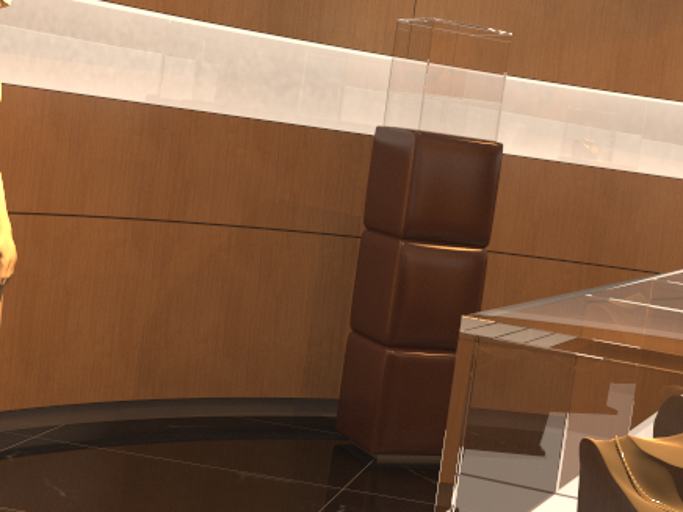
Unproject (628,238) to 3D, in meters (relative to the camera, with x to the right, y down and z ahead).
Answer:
(1.52, -0.09, 7.26)

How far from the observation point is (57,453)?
582cm

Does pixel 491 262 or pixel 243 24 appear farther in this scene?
pixel 491 262

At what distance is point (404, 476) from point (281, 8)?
7.48ft

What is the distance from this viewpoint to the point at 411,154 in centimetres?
615

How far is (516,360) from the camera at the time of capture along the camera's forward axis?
75.1 inches

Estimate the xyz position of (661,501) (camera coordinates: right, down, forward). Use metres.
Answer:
(0.43, 0.33, 1.83)

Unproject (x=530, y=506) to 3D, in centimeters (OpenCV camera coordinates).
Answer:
(26, 35, 190)

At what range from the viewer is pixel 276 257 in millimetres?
6837

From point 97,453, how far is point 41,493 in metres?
0.68

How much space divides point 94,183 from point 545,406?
4514 mm

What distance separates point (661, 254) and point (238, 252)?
2.24 meters

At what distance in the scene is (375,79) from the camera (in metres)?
6.94

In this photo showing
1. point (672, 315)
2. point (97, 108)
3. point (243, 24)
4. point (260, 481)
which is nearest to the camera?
point (672, 315)

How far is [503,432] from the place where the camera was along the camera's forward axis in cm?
192

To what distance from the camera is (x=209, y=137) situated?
21.5 feet

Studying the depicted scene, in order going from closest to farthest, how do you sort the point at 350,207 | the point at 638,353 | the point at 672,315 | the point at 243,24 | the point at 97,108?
1. the point at 638,353
2. the point at 672,315
3. the point at 97,108
4. the point at 243,24
5. the point at 350,207

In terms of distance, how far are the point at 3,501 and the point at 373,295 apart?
6.44ft

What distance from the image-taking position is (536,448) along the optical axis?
74.8 inches

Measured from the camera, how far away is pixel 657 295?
2.66 metres

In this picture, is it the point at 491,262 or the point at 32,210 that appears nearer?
the point at 32,210

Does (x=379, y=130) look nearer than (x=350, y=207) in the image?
Yes

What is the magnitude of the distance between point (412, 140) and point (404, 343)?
91 centimetres
